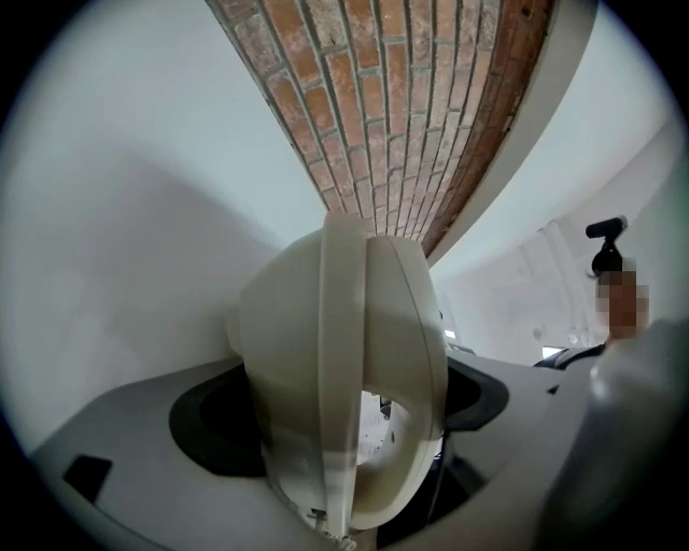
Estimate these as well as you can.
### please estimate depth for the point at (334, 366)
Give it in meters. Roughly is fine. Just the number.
0.05

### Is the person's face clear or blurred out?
Blurred out

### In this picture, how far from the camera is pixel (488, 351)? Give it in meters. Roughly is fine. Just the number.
2.42

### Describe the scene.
A wide, round-edged view shows a smooth, rounded plastic object with a handle-like opening in the centre, between dark pads on a grey device. Behind it are plain walls and a strip of brickwork. A person with a blurred face is at the right.

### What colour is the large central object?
The central object is cream.

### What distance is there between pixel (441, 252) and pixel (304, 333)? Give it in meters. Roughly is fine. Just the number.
1.30

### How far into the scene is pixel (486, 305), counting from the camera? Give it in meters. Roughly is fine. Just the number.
2.39

